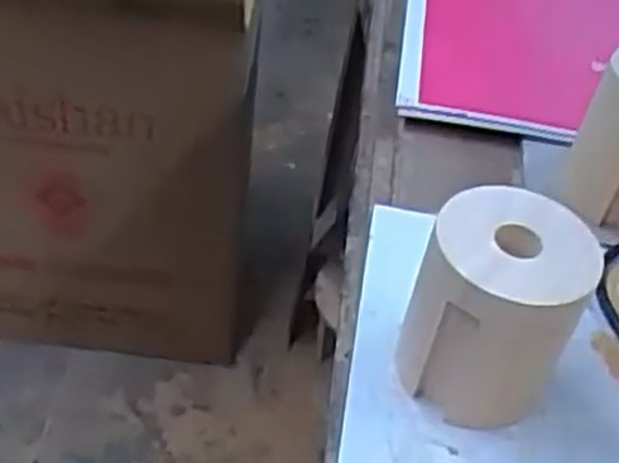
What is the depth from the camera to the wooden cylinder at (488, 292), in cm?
45.7
